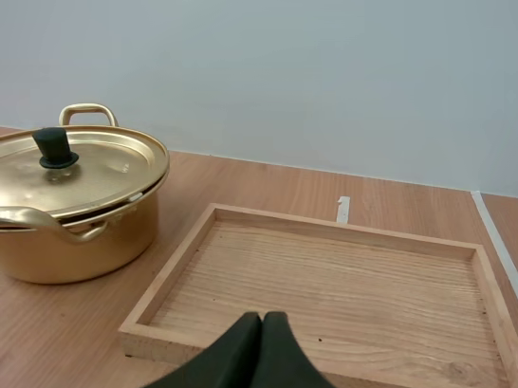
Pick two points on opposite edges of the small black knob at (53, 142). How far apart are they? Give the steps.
Real span ≈ 3.1 cm
Edge pixels: (50, 128), (61, 168)
Apparent span = √((61 - 50)² + (168 - 128)²) = 41 px
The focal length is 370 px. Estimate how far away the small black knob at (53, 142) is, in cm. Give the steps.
Depth = focal length × real span / apparent span = 370 × 3.1 / 41 = 28.0 cm
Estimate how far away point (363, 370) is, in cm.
22.5
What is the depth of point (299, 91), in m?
0.432
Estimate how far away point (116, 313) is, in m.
0.272
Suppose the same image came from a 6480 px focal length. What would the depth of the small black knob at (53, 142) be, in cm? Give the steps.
Depth = focal length × real span / apparent span = 6480 × 3.1 / 41 = 490.0 cm
